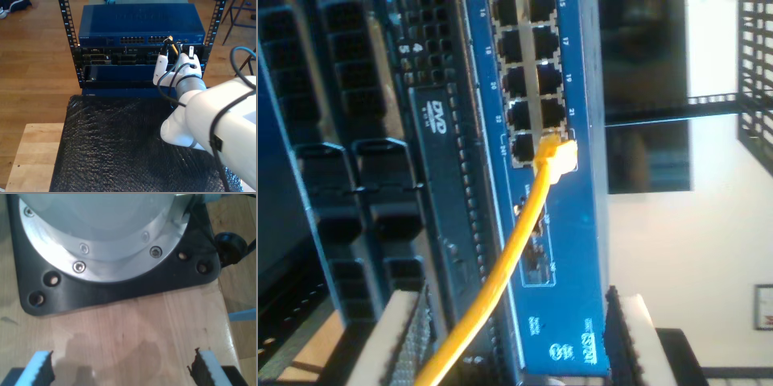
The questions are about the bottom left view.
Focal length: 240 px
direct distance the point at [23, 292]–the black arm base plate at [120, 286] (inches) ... 2.8
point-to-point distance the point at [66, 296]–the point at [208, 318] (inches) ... 4.1
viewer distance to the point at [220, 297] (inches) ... 7.1
